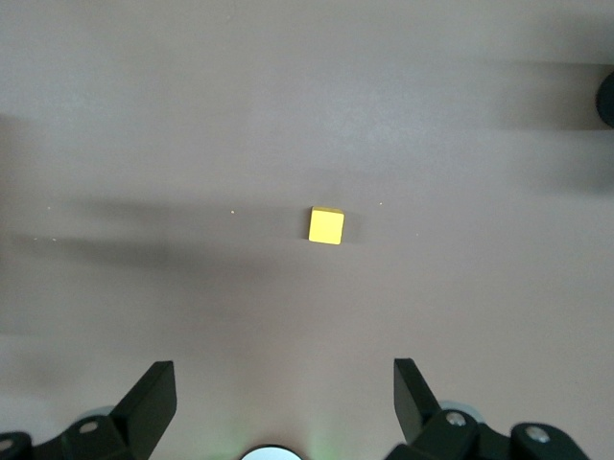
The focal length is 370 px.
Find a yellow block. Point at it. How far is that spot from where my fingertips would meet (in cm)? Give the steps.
Where the fingertips would meet: at (284, 366), depth ≈ 16.4 cm
Yellow block: at (327, 220), depth ≈ 56.6 cm
Ahead = object depth − fingertip depth = 56.6 − 16.4 = 40.2 cm
Right of the fingertips ≈ 3.8 cm
Down from the fingertips ≈ -7.6 cm
Total distance = √(ahead² + right² + down²) = √(40.2² + 3.8² + (-7.6)²) = 41.1 cm
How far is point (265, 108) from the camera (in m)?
0.58
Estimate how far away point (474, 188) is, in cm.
59.9
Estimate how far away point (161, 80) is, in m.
0.57
